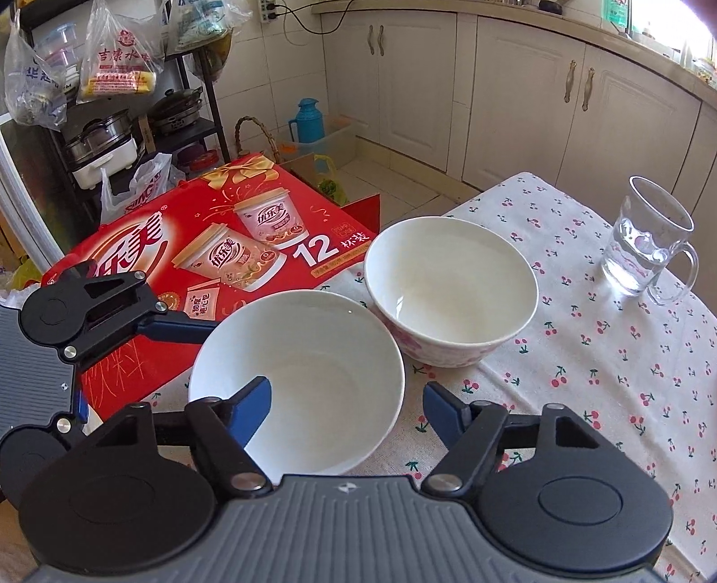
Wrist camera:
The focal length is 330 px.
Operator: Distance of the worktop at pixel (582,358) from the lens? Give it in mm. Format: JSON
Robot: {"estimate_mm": 206}
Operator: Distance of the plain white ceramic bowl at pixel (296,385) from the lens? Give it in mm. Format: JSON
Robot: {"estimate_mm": 190}
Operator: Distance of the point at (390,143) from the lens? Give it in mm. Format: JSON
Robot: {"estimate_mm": 1406}
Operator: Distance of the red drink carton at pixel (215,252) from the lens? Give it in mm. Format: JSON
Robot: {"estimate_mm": 345}
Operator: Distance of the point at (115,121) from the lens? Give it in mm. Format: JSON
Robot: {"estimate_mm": 739}
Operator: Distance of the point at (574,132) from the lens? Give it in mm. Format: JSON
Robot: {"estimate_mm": 725}
